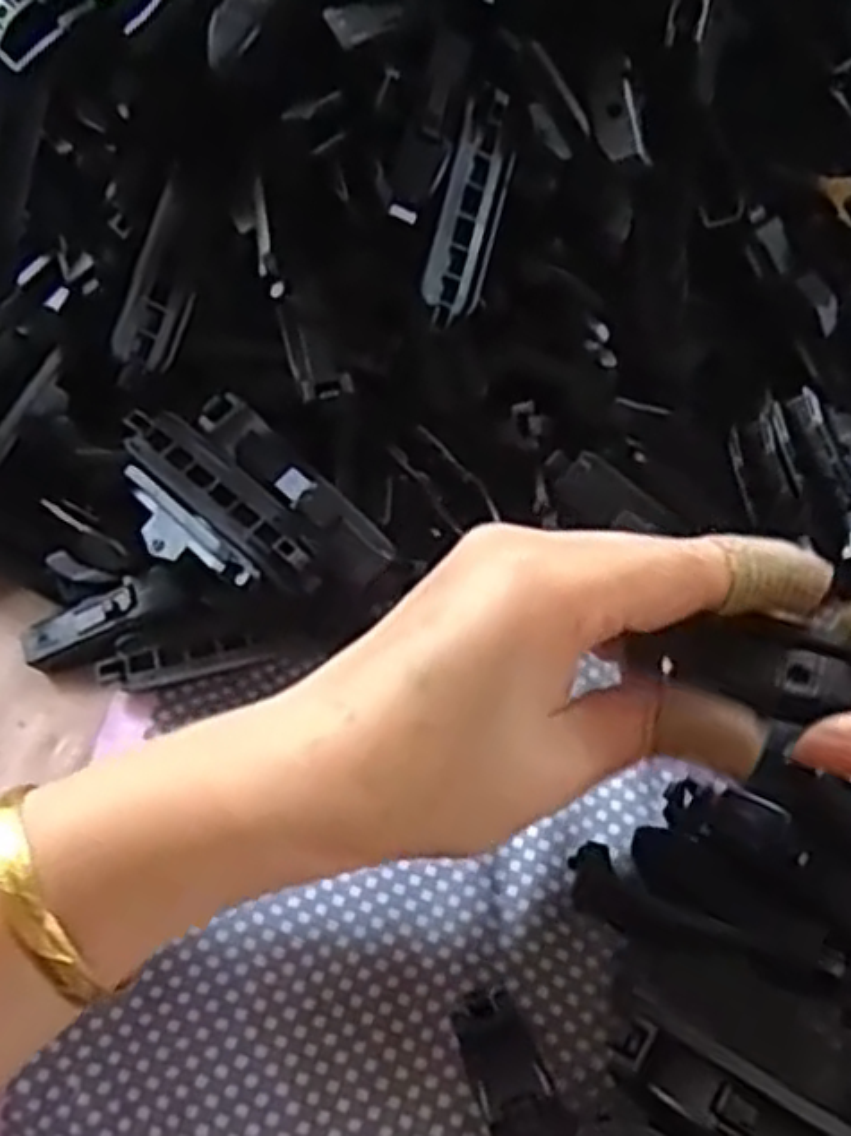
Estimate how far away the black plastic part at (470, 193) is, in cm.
33.7
